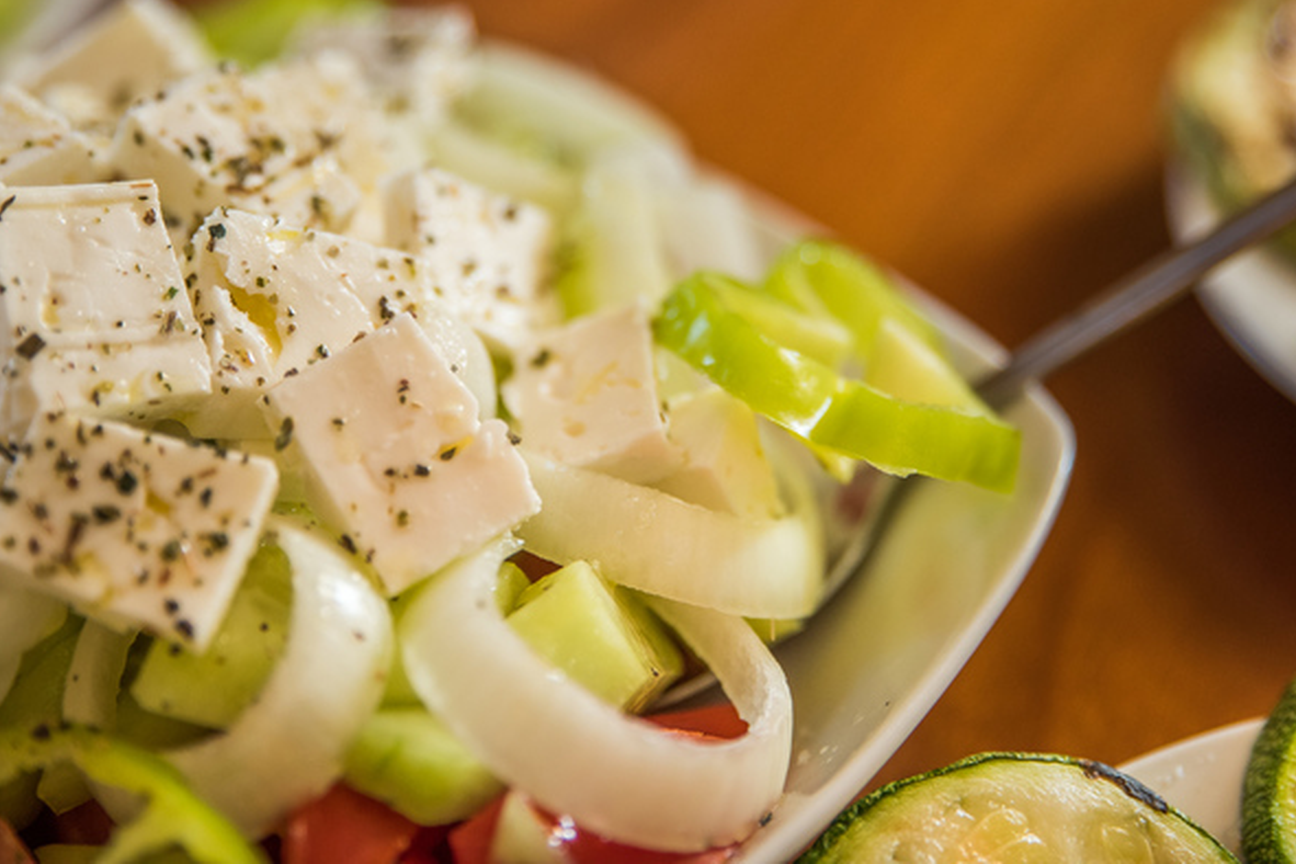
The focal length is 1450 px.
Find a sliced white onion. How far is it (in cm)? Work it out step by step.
Location: (590, 729)
Edge pixels: (402, 632), (779, 794)
Size in pixels = sqrt((779 - 402)**2 + (794 - 632)**2) = 410 px
Real size ~ 5.0 cm
Distance = focal length * real size / size in pixels = 1450 * 5.0 / 410 = 17.7 cm
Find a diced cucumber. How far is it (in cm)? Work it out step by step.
Location: (226, 654)
Edge pixels: (167, 715), (290, 566)
Size in pixels = sqrt((290 - 167)**2 + (715 - 566)**2) = 193 px
Real size ~ 2.4 cm
Distance = focal length * real size / size in pixels = 1450 * 2.4 / 193 = 18.0 cm
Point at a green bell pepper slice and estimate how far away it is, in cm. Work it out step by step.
Location: (830, 395)
Edge pixels: (663, 308), (1014, 479)
Size in pixels = sqrt((1014 - 663)**2 + (479 - 308)**2) = 390 px
Real size ~ 5.7 cm
Distance = focal length * real size / size in pixels = 1450 * 5.7 / 390 = 21.2 cm
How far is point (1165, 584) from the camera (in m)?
0.256
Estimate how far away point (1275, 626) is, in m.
0.248
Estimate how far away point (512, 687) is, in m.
0.179
